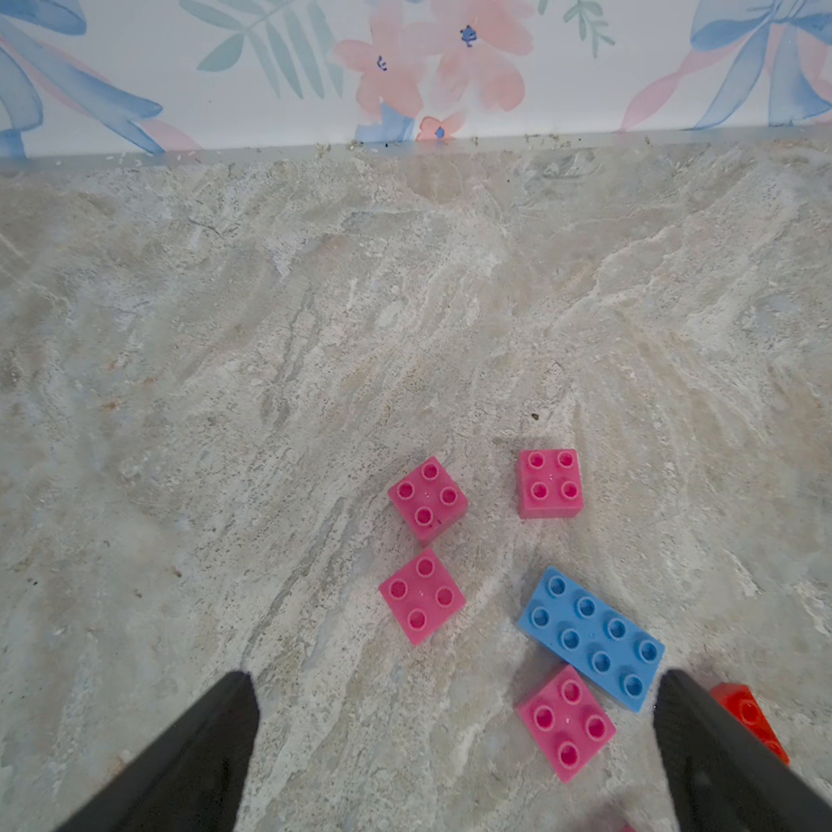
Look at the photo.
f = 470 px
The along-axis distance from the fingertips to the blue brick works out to 0.098 m.
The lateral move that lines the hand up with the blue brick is 0.052 m right.
